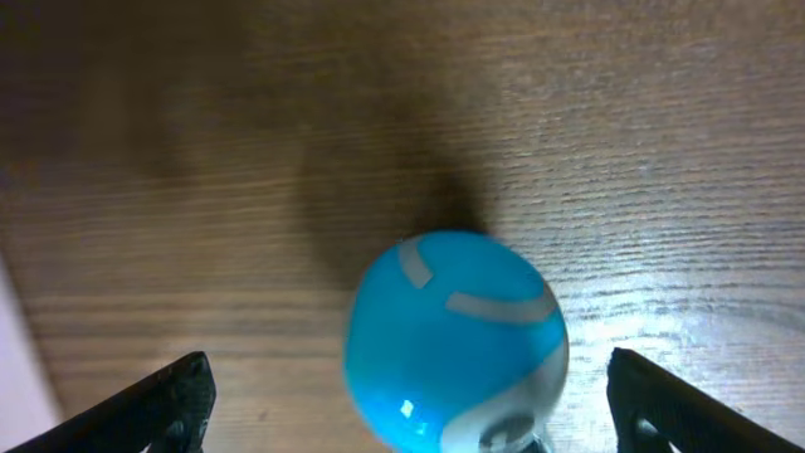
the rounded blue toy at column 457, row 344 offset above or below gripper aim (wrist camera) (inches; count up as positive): 0.5
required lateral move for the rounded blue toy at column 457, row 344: right
